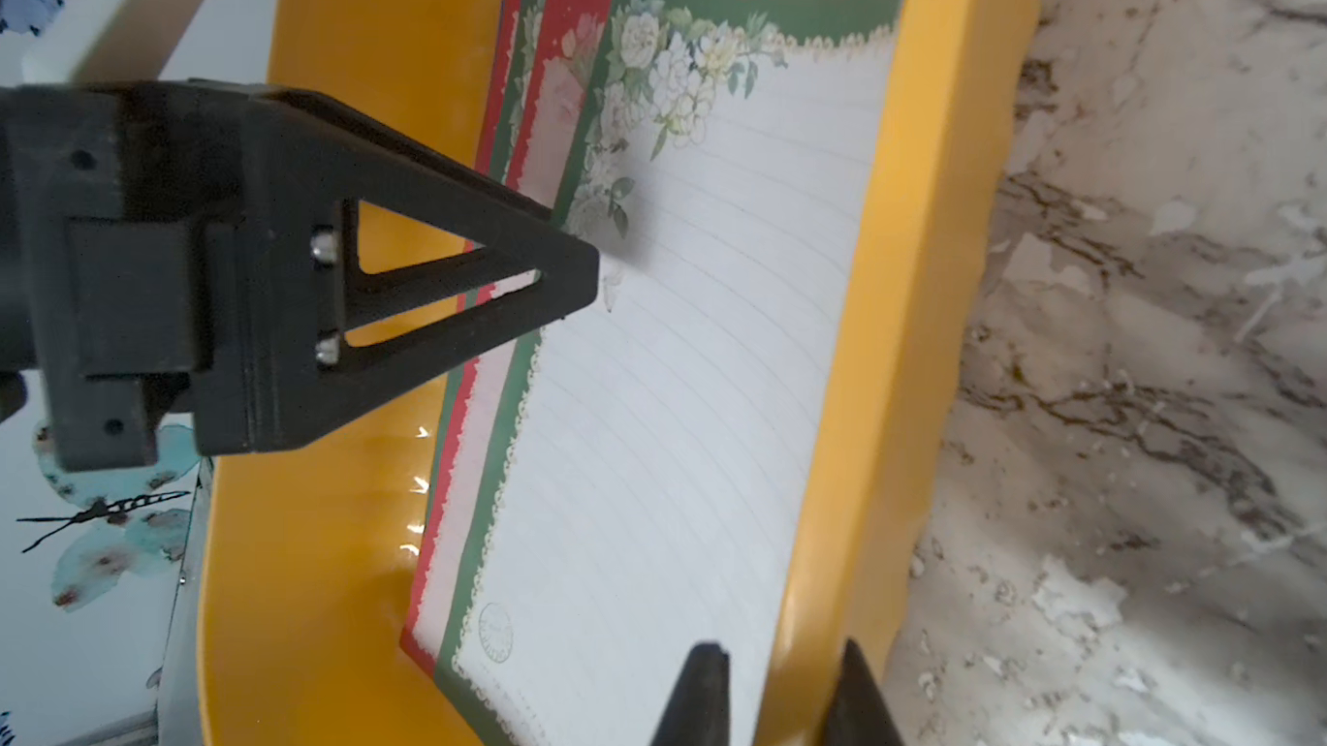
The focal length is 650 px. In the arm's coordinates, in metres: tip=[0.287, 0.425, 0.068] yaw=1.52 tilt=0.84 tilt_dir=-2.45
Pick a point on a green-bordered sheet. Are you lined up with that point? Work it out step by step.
Green-bordered sheet: at (675, 390)
Where the gripper would land, going straight down: (927, 589)
Error right in the picture ≈ -0.065 m
Error up in the picture ≈ 0.041 m
Picture right, in the arm's axes = (cos(yaw), sin(yaw)) = (cos(1.52), sin(1.52)) = (0.051, 0.999)
Picture up, in the arm's axes = (-sin(yaw), cos(yaw)) = (-0.999, 0.051)
Move = error right × picture right + error up × picture up = -0.065 × (0.051, 0.999) + 0.041 × (-0.999, 0.051) = (-0.044, -0.063) m
New position = tip + move = (0.287, 0.425) + (-0.044, -0.063) = (0.243, 0.362) m
Length of the move = √((-0.044)² + (-0.063)²) = 0.077 m
Lined up (within 0.02 m)? 0.077 ≥ 0.02, so no
